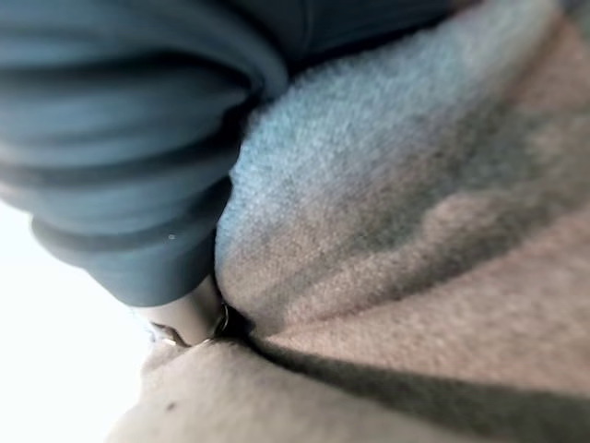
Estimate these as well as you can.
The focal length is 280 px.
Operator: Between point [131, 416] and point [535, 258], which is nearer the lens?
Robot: point [535, 258]
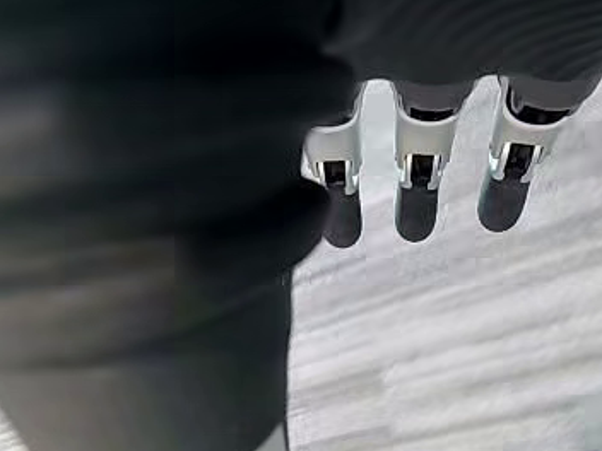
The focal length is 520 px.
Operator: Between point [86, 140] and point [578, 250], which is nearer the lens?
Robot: point [86, 140]
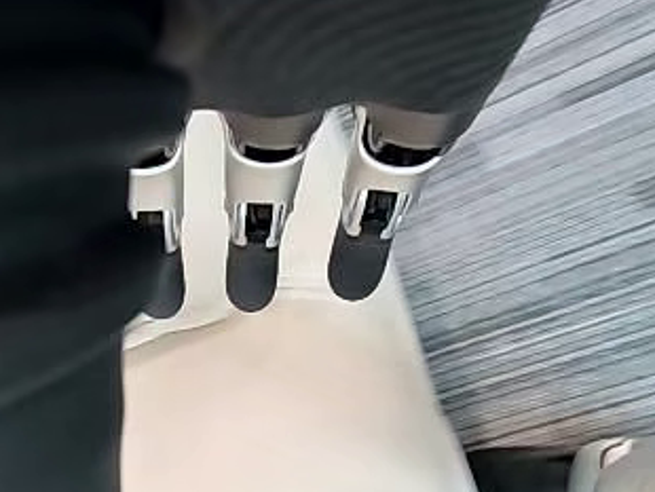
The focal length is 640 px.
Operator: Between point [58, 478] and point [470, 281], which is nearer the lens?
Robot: point [58, 478]
